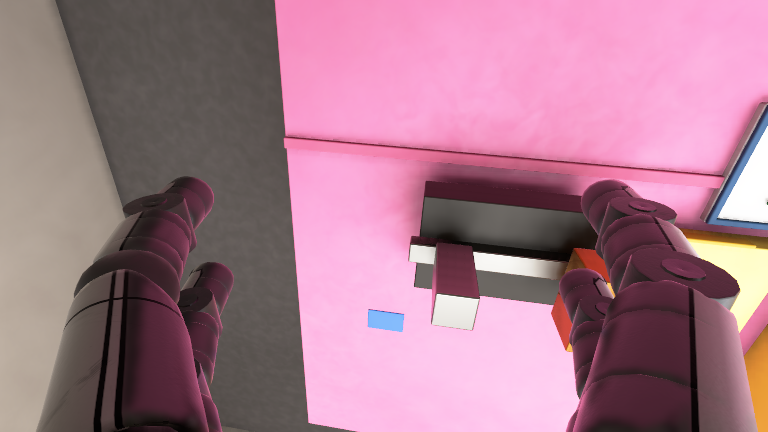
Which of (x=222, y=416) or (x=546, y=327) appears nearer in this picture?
(x=546, y=327)

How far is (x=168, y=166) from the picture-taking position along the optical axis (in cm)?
138.9

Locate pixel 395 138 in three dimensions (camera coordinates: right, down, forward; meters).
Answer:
(0.015, -0.098, 0.447)

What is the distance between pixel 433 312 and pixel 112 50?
1472mm

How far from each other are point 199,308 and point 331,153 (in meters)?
0.37

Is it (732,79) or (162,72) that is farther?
(162,72)

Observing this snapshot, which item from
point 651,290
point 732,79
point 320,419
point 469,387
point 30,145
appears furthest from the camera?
point 30,145

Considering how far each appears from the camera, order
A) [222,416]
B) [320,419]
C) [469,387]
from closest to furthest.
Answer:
1. [469,387]
2. [320,419]
3. [222,416]

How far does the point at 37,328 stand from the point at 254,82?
1.13m

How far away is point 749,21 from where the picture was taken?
13.58 inches

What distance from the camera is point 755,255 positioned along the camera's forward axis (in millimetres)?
413

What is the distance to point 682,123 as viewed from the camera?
393mm

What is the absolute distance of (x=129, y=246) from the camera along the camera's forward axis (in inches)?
3.20

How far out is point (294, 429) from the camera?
6.825 ft

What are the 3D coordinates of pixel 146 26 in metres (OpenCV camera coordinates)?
(-0.780, -0.622, 1.159)

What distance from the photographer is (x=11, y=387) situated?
116.1 cm

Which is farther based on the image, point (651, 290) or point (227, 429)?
point (227, 429)

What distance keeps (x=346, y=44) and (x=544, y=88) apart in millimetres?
230

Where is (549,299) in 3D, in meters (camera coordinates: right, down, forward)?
(0.204, 0.103, 0.434)

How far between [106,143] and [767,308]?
1.89m

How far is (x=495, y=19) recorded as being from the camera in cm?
37.4

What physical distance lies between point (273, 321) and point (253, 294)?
0.566 feet

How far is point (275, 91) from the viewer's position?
119.5cm
